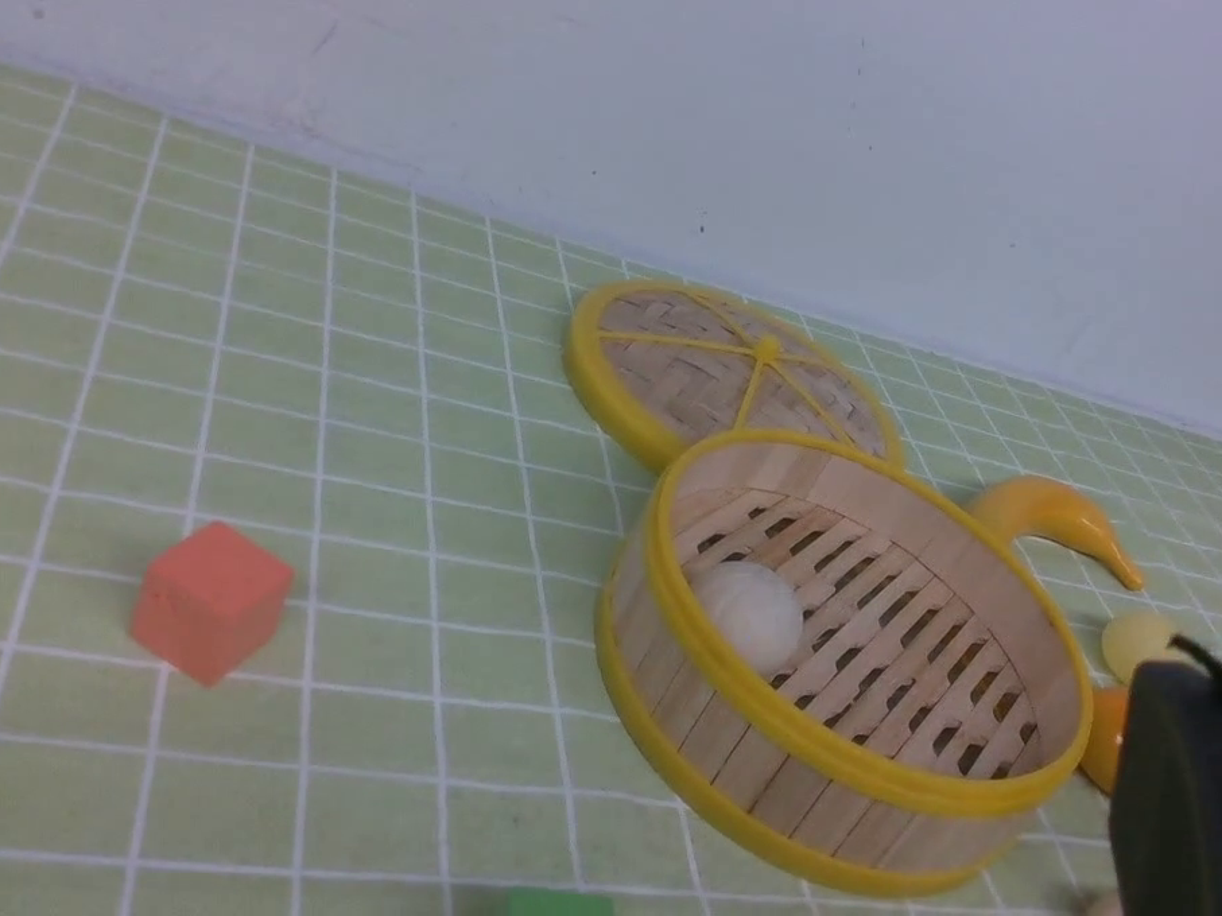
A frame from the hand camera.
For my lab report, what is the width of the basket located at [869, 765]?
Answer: 20 cm wide.
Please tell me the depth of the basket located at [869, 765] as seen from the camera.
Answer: The depth is 46 cm.
